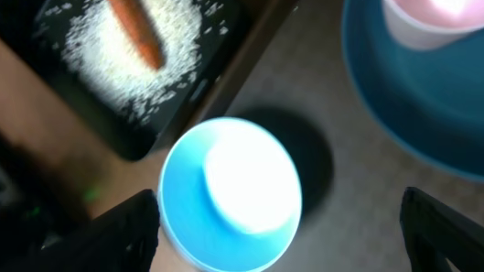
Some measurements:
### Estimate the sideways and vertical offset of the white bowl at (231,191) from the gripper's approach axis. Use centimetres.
left by 3.8 cm; down by 11.4 cm

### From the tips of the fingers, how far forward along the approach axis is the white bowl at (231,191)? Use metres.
about 0.143 m

